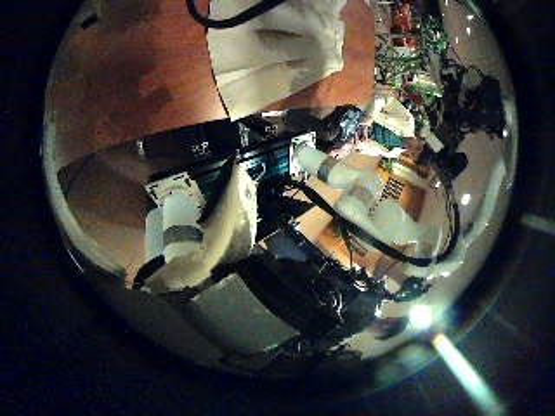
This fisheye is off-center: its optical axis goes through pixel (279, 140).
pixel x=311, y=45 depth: 0.299 metres
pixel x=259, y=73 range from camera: 0.266 metres
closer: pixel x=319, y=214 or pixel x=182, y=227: Pixel x=182, y=227
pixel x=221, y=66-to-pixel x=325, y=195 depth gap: 2.430 metres
